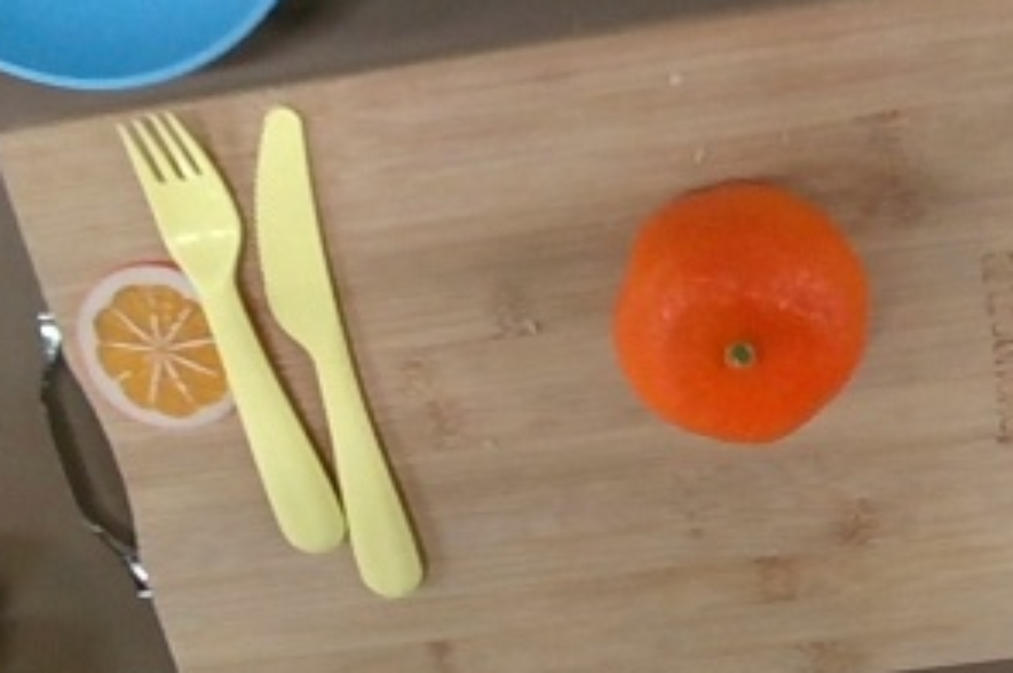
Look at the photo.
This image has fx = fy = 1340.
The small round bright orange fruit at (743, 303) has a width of 7.0 centimetres.
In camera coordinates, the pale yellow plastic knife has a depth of 41.9 centimetres.
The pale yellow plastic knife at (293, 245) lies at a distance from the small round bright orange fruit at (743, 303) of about 15.1 centimetres.
